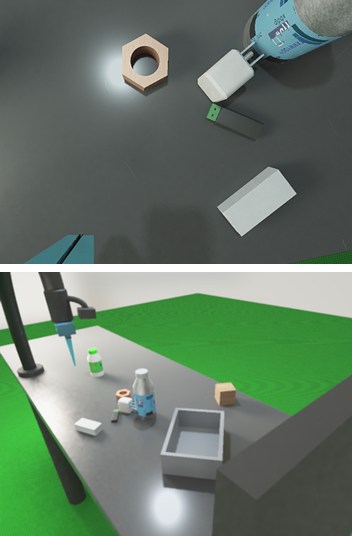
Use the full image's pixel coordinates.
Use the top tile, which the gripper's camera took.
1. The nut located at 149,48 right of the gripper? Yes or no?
yes
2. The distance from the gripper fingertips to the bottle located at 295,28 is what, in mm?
185 millimeters
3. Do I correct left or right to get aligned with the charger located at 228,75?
right
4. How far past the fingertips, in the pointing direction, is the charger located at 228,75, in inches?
3.5 inches
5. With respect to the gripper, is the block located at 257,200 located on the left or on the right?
right
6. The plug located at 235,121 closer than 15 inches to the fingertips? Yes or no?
yes
